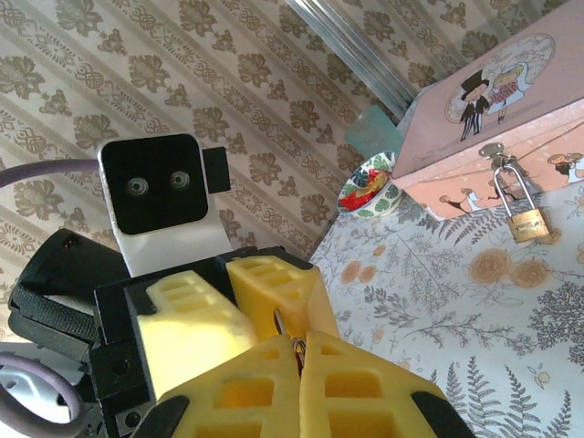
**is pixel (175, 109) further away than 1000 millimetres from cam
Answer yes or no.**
no

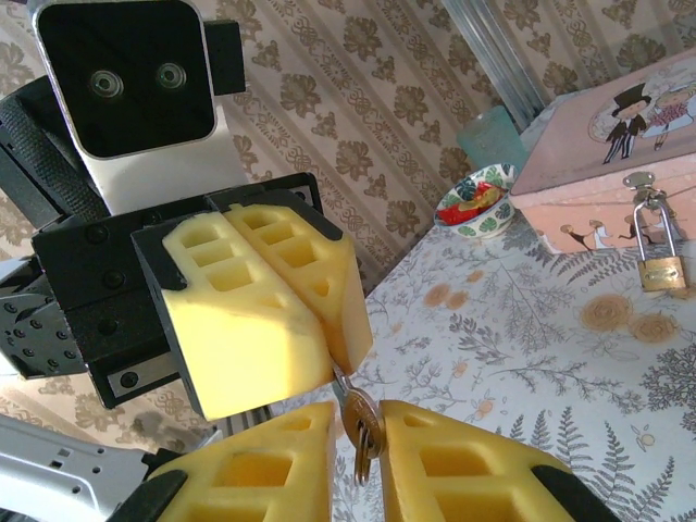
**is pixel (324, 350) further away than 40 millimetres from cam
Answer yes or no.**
yes

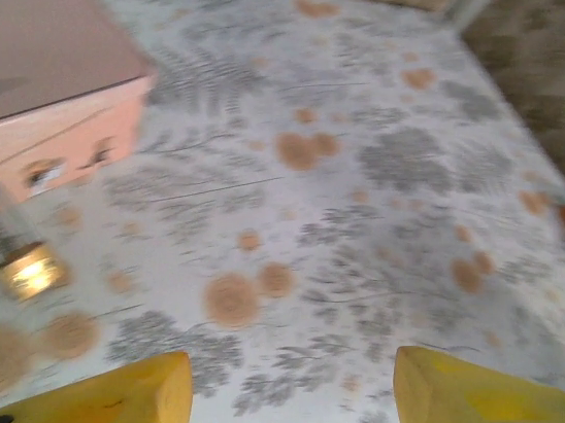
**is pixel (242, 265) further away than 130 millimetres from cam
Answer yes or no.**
yes

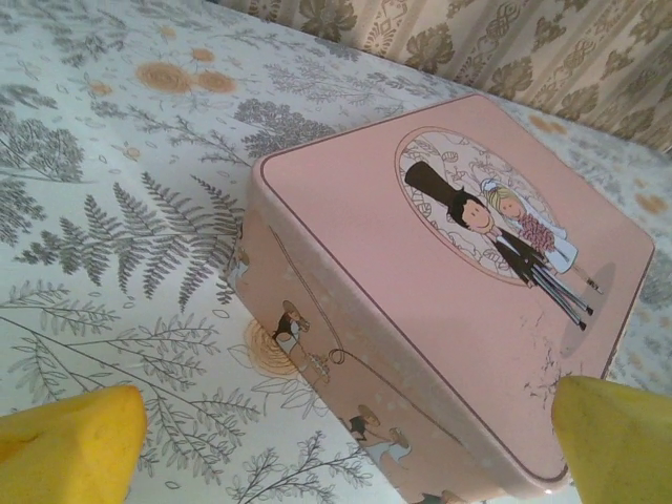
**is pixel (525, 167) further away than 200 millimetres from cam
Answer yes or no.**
yes

